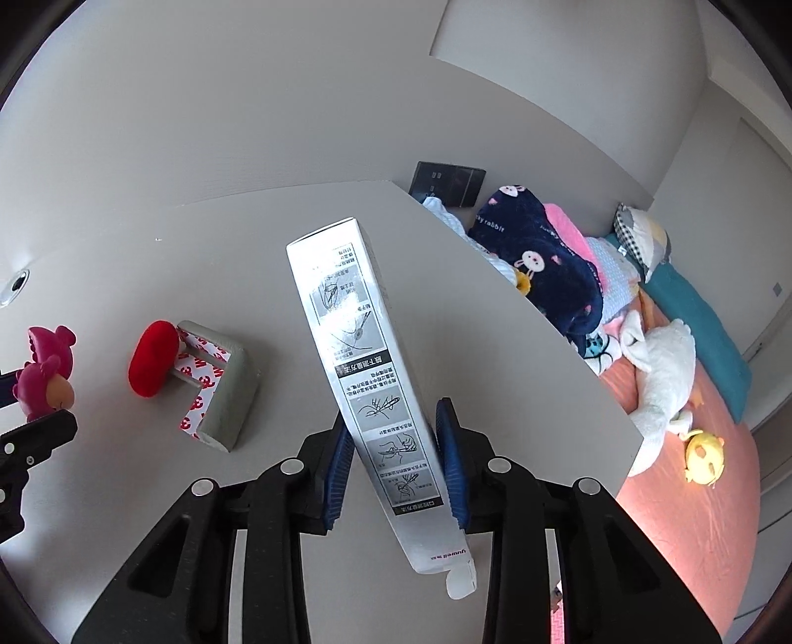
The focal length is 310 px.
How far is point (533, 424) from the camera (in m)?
0.209
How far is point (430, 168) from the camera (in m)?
0.458
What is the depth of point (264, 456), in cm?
14.9
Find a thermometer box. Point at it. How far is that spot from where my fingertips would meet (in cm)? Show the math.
Where the fingertips would meet: at (398, 417), depth ~ 12.9 cm
Thermometer box: at (334, 267), depth ~ 9.4 cm
Forward = object depth - fingertip depth = 9.4 - 12.9 = -3.5 cm
Right of the fingertips ~ -2.1 cm
Down from the fingertips ~ -5.7 cm
Straight-line distance = sqrt(forward**2 + right**2 + down**2) = sqrt((-3.5)**2 + (-2.1)**2 + (-5.7)**2) = 7.0 cm
